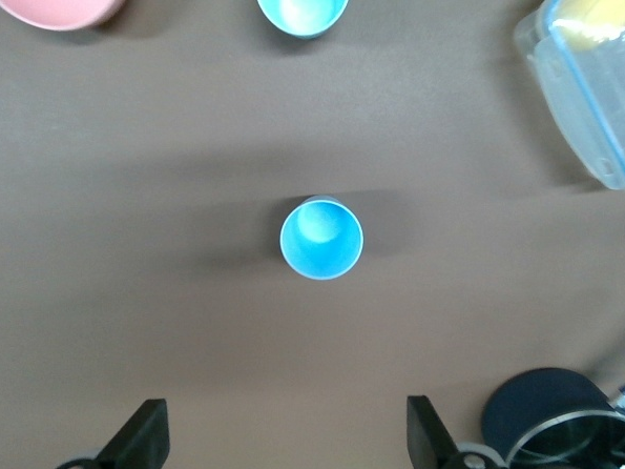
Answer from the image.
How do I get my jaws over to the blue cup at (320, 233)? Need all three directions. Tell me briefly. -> 0.019 m right, 0.048 m up and 0.298 m forward in the gripper frame.
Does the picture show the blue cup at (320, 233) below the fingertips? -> No.
